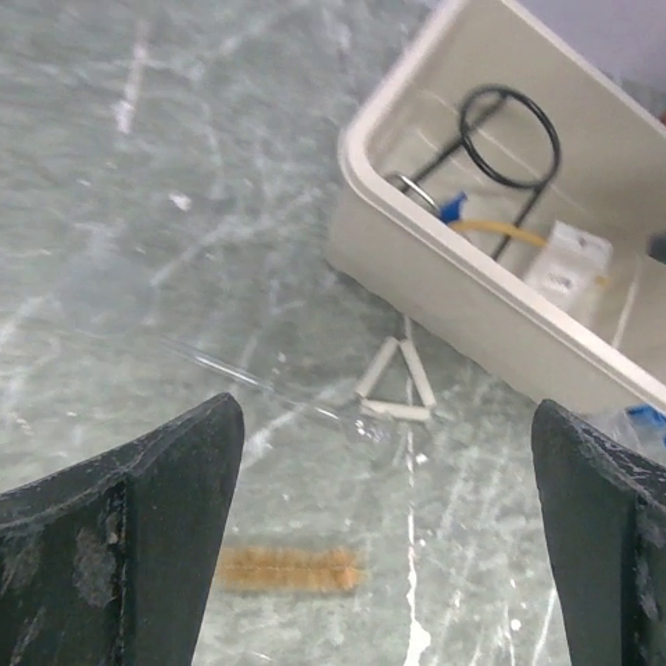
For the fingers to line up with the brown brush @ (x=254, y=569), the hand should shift 9.1cm left.
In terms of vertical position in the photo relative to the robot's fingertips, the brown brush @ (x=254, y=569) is further down.
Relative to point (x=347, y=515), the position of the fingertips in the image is higher.
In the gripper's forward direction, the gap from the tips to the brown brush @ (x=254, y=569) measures 4.0cm.
